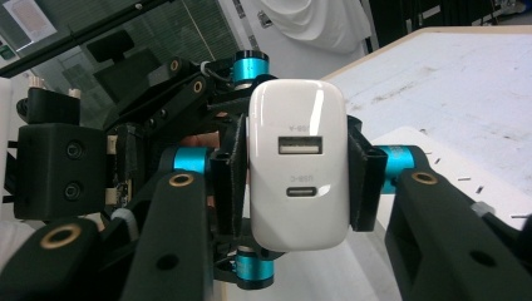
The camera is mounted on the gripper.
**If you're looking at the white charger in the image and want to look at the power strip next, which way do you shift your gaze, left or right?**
right

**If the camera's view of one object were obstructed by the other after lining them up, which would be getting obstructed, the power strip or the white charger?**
the power strip

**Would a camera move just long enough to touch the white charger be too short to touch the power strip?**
yes

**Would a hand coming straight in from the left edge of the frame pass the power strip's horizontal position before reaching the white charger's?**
no

